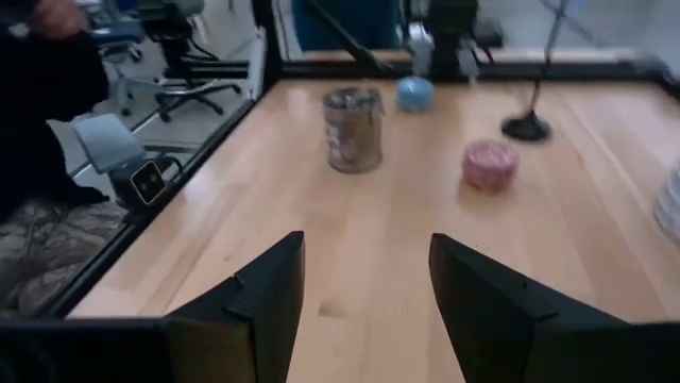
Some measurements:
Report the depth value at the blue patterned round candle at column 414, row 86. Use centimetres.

Somewhere near 57.5 centimetres.

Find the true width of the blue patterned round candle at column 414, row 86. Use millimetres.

That'd be about 62 millimetres.

